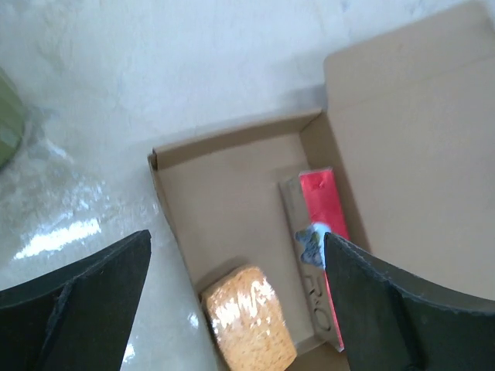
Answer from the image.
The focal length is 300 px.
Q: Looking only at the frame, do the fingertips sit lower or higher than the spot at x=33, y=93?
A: lower
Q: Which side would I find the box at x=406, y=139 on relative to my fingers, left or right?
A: right
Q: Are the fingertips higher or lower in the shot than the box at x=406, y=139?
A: lower
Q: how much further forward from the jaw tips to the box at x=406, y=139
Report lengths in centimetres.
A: 16
